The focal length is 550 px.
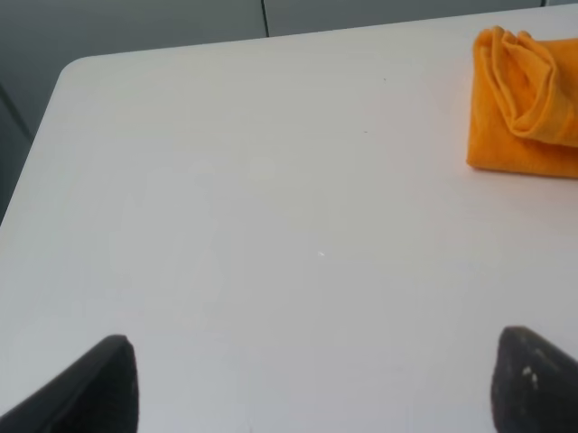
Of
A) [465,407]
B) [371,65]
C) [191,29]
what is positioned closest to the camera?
[465,407]

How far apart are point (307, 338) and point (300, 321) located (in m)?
0.015

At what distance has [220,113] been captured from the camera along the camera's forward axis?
0.576 metres

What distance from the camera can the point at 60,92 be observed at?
0.626 meters

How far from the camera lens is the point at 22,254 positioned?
47.7cm

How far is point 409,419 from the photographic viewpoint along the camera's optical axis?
356 millimetres

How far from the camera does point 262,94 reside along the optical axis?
58.9 centimetres

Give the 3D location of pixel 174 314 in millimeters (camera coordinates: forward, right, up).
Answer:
(423, -87, -77)

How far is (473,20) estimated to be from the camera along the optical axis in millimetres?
640

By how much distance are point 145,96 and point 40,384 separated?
0.327m

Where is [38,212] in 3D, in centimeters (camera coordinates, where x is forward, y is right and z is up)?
(50.8, -22.9, 0.1)

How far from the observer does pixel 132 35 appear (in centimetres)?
77.5

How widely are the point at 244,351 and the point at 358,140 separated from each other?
9.35 inches

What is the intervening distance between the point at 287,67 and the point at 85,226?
28.2 centimetres

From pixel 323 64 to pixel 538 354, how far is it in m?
0.553

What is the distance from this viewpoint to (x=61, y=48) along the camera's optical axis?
782 mm

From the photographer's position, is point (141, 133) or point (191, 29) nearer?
point (141, 133)

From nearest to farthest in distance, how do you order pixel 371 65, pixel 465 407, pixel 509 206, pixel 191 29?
pixel 465 407 → pixel 509 206 → pixel 371 65 → pixel 191 29

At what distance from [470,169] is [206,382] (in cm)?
29.0

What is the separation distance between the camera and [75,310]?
434 mm

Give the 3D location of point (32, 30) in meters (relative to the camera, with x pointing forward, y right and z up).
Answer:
(0.762, -0.350, 0.253)

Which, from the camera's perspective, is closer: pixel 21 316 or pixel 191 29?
pixel 21 316
